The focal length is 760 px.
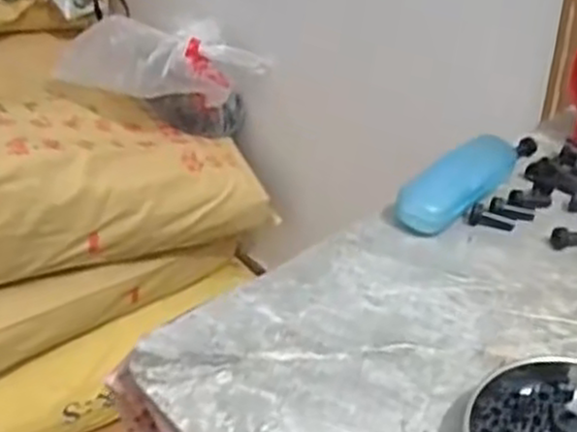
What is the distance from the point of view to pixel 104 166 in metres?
1.207

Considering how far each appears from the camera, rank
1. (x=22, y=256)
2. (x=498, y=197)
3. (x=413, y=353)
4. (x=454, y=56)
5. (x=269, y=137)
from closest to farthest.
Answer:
(x=413, y=353) < (x=498, y=197) < (x=454, y=56) < (x=22, y=256) < (x=269, y=137)

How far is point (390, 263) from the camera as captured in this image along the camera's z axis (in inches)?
24.00

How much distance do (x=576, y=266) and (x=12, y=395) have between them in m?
0.968

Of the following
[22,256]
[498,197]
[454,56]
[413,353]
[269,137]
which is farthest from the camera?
[269,137]

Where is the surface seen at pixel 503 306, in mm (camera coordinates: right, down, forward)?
(165, 70, 577)

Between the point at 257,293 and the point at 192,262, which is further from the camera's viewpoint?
the point at 192,262

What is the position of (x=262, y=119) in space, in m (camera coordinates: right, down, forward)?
(-0.049, -0.181, 1.424)

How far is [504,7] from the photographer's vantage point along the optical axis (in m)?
1.038

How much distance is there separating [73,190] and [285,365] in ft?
2.497

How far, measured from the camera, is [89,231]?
1.210 metres

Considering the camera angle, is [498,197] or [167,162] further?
[167,162]

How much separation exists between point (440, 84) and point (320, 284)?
565mm

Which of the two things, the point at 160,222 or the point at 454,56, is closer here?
the point at 454,56

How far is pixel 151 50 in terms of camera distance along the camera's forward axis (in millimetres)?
1238

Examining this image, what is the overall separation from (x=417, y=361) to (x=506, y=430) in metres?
0.081

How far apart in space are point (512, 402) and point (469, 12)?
0.709m

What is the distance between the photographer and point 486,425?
46.7 cm

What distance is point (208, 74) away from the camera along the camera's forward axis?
1262 millimetres

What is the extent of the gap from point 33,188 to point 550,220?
796 mm

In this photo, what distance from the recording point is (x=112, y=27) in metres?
1.222

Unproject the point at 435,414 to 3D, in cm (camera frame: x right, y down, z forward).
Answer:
(9.6, 12.9, 48.9)

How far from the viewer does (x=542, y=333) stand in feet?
1.823
